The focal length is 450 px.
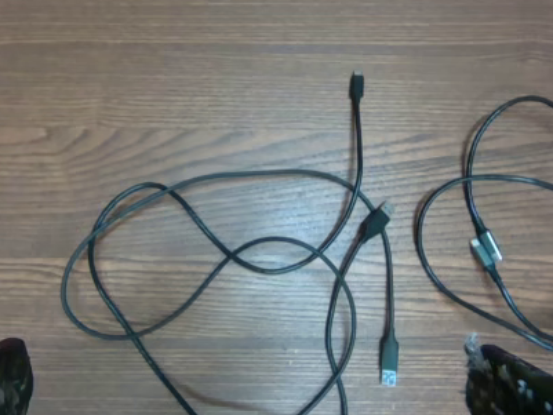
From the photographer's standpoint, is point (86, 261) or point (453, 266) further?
point (453, 266)

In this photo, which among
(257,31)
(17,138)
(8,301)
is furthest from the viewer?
(257,31)

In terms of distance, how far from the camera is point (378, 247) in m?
0.423

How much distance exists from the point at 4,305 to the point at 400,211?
37.0 centimetres

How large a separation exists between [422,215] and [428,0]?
0.754ft

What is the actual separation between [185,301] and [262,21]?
11.26 inches

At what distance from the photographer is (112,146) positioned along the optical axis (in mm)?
416

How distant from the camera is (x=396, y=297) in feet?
1.366

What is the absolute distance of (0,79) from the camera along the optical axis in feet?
1.369

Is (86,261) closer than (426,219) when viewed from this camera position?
Yes

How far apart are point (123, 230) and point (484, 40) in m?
0.411

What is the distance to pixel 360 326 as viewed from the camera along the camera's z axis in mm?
409

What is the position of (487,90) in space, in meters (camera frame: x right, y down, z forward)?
(0.213, -0.119, 0.462)

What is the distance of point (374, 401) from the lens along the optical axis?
39.9 centimetres

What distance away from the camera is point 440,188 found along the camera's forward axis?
43.7 centimetres

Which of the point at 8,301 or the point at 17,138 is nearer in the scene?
the point at 8,301

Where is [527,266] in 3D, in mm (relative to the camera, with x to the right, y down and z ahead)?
(237, 56, 434)

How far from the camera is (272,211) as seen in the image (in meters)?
0.419

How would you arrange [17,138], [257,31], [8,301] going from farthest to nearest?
[257,31] > [17,138] > [8,301]

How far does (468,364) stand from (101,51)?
1.492 ft

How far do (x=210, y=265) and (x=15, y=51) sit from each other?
28.4 cm

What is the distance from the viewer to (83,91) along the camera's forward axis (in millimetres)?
423

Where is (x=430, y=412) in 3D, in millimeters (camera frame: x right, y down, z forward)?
(136, 182, 402)
